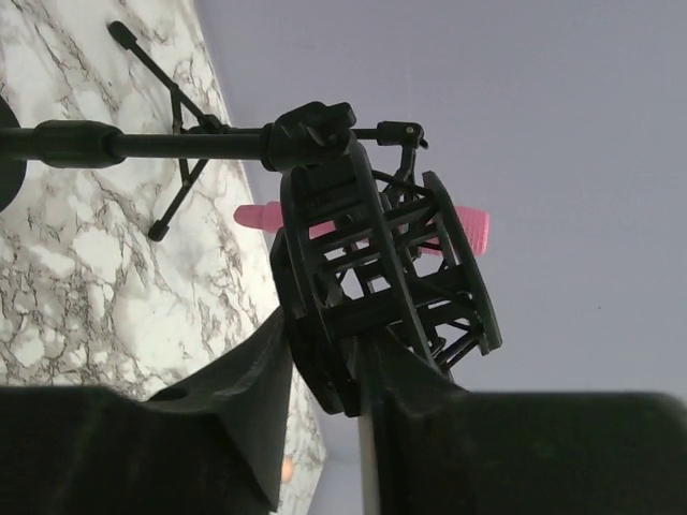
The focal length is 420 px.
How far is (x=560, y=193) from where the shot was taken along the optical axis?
0.491m

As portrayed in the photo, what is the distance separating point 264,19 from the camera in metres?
0.469

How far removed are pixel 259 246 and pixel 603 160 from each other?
471mm

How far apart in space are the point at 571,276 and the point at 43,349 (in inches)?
23.20

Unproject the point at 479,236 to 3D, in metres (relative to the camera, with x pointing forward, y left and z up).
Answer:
(0.341, -0.108, 0.021)

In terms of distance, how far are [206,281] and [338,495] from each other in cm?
76.2

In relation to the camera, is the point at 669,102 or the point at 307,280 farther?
the point at 669,102

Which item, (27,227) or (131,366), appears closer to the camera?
(27,227)

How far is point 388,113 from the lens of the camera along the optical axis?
1.621ft

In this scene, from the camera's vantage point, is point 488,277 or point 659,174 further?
point 488,277

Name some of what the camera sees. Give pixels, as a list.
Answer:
- shock mount (376,268)

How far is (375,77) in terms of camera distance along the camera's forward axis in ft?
1.551

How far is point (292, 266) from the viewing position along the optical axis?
12.4 cm

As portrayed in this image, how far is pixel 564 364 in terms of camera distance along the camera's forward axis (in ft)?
2.147

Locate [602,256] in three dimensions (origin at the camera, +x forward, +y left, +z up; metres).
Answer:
(0.525, -0.323, 0.007)

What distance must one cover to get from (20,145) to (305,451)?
2.822ft

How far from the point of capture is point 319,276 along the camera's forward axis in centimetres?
12.9

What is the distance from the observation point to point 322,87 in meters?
0.501
